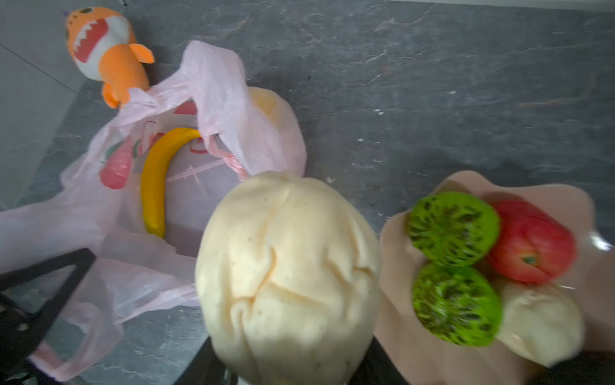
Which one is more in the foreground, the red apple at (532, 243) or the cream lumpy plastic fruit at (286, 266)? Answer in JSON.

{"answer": "cream lumpy plastic fruit"}

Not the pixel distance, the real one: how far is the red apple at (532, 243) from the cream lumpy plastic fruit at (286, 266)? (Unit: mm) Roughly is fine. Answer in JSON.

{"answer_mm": 246}

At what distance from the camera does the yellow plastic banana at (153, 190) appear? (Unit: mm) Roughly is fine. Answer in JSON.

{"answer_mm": 356}

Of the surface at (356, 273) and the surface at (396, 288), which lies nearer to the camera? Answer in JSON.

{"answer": "surface at (356, 273)"}

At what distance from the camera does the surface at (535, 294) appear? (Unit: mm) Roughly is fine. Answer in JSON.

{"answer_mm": 198}

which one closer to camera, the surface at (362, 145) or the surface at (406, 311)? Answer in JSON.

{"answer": "surface at (406, 311)"}

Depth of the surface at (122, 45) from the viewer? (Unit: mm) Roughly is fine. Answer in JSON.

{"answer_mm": 392}

